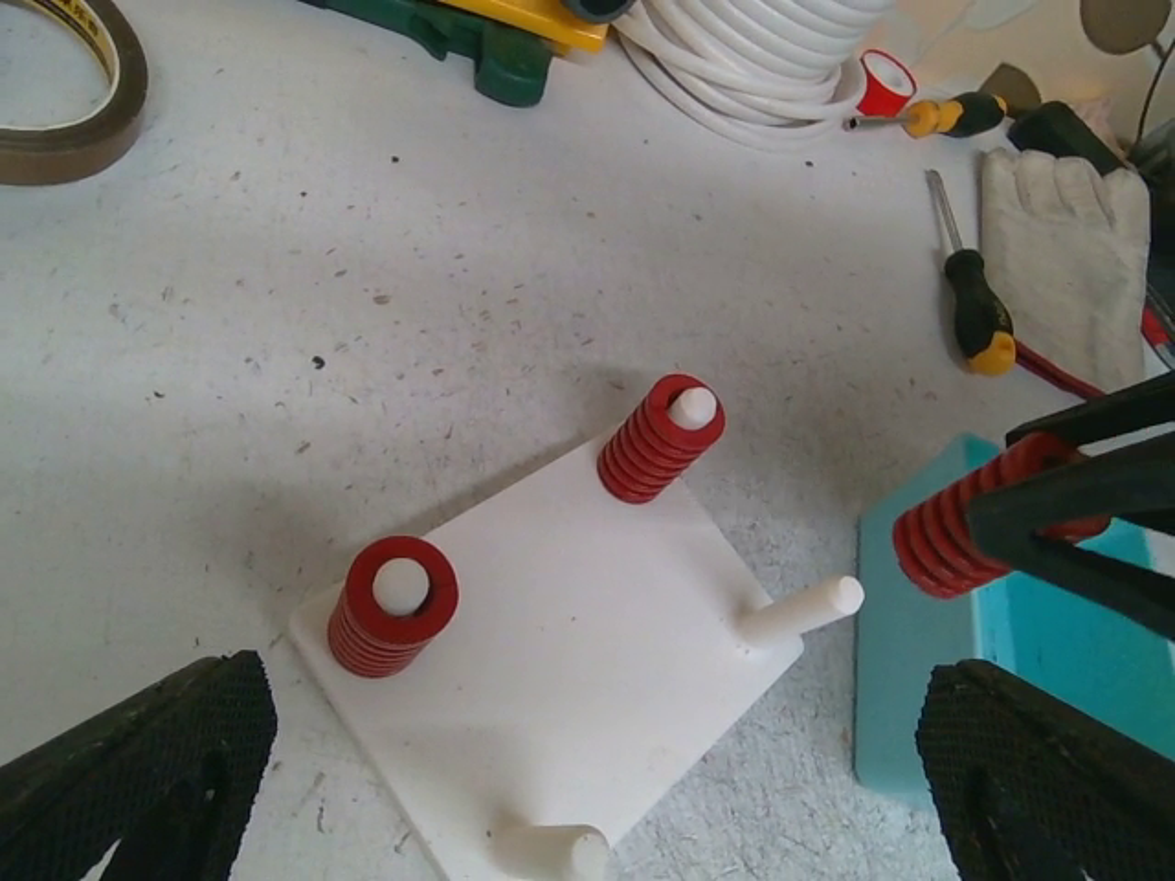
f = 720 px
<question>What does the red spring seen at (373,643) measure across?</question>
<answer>The real-world width of the red spring seen at (373,643) is close to 1.1 inches.</answer>
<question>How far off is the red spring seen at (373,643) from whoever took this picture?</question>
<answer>The camera is separated from the red spring seen at (373,643) by 7.3 inches.</answer>
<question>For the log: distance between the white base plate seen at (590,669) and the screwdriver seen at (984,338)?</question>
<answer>Between the white base plate seen at (590,669) and the screwdriver seen at (984,338), the distance is 13.1 inches.</answer>
